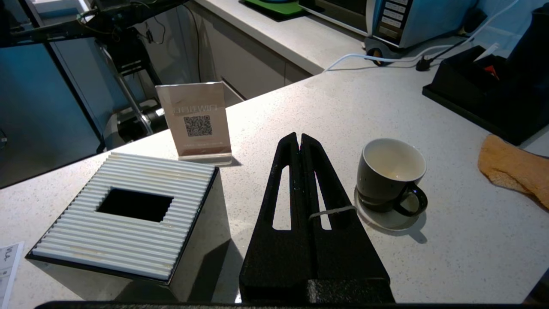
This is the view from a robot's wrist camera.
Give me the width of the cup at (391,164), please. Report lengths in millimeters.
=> 85 mm, roughly.
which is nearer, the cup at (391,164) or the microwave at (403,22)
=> Pretty sure it's the cup.
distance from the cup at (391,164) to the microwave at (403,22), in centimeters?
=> That's roughly 56.0 cm.
